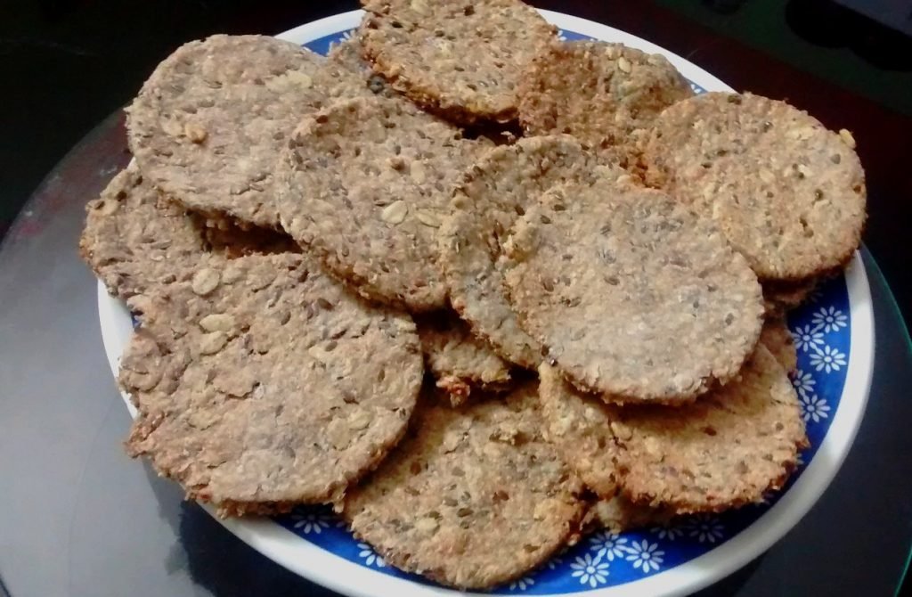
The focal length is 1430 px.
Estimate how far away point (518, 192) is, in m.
0.388
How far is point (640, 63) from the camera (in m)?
0.425
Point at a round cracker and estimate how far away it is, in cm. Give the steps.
Position in the image: (267, 383)
Endpoints: (119, 378), (418, 386)
Span in pixels = sqrt((418 - 119)**2 + (386 - 378)**2) = 299 px
Real span ~ 7.8 cm
Distance from the camera = focal length * real span / span in pixels = 1430 * 7.8 / 299 = 37.3 cm
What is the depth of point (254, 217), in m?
0.388
